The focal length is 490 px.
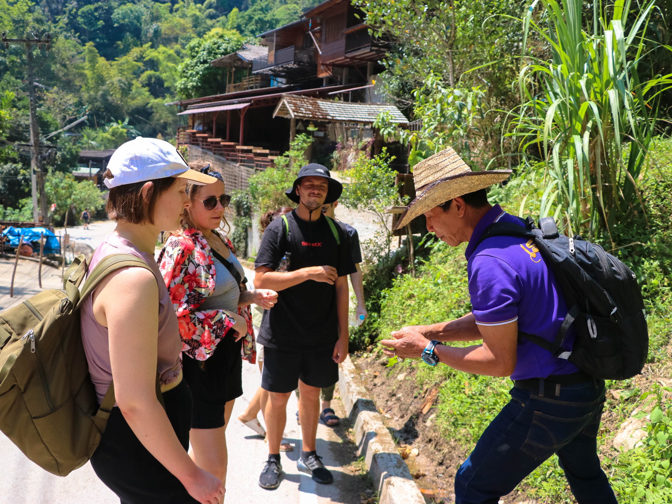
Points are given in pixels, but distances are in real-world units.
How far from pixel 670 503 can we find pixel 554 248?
4.37 ft

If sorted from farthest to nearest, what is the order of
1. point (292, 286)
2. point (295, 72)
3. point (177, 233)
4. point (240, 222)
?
point (295, 72) > point (240, 222) > point (292, 286) > point (177, 233)

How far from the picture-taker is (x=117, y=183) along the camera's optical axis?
179cm

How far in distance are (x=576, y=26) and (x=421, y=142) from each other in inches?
231

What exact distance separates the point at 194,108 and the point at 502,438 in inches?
1577

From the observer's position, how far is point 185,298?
264 cm

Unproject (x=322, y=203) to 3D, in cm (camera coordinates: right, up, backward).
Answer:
(-10, 36, -369)

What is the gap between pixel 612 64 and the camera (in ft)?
11.2

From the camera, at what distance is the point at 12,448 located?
4225mm

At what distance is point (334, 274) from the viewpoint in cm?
346

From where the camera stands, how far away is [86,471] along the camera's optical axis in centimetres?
386

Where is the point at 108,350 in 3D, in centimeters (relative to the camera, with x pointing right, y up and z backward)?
(-75, -33, -164)

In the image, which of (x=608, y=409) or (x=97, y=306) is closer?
(x=97, y=306)

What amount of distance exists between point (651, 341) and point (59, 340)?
3566 millimetres

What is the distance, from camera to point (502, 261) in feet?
6.46

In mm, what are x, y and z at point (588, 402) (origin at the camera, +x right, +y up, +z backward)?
(1057, -629, -2055)

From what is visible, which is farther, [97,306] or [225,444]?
[225,444]

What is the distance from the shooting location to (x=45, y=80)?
246 ft

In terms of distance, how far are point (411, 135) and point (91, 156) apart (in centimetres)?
6666

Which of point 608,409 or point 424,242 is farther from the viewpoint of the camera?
point 424,242

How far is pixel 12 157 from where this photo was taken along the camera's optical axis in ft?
143

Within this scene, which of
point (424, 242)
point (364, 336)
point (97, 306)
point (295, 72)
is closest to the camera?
point (97, 306)

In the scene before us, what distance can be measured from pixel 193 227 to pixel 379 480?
2.21m
